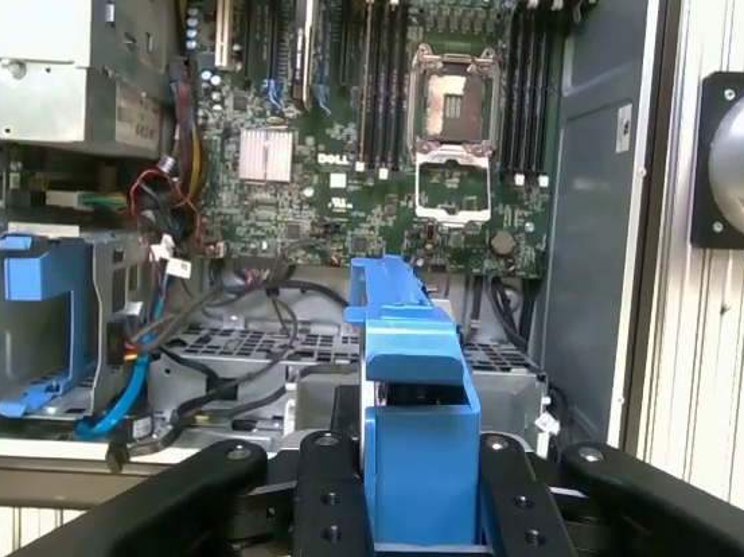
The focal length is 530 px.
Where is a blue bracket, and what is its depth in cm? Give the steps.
Position in the image: (420, 439)
Endpoints: (369, 406), (475, 394)
Apparent span = sqrt((475 - 369)**2 + (406 - 394)**2) = 107 px
True span ~ 2.1 cm
Depth = focal length * true span / apparent span = 530 * 2.1 / 107 = 10.4 cm
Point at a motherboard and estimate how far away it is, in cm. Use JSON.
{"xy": [377, 65], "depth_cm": 44.7}
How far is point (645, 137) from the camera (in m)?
0.310
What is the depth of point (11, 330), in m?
0.355
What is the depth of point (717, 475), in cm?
50.7
